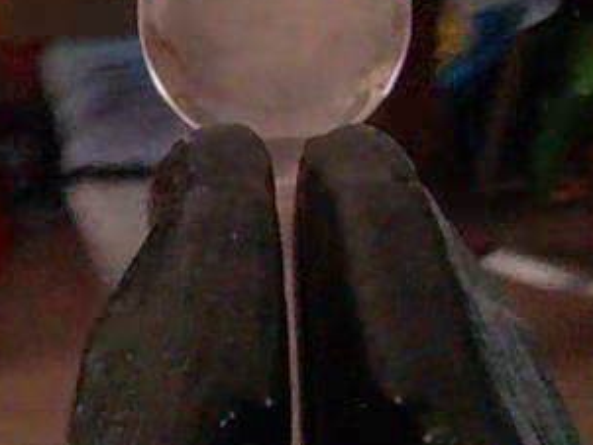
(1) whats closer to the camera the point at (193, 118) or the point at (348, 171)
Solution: the point at (348, 171)
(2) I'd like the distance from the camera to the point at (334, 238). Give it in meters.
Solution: 0.074 meters
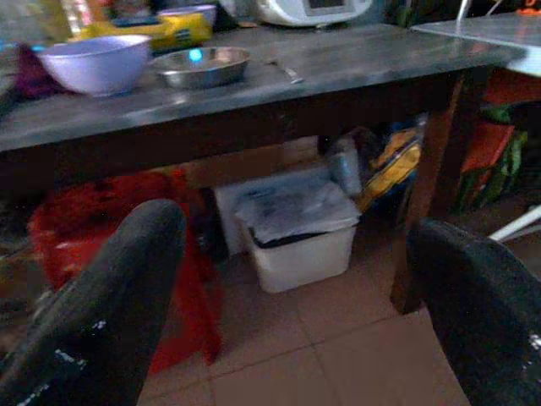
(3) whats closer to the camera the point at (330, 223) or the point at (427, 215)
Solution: the point at (427, 215)
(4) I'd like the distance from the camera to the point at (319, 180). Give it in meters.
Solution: 1.112 meters
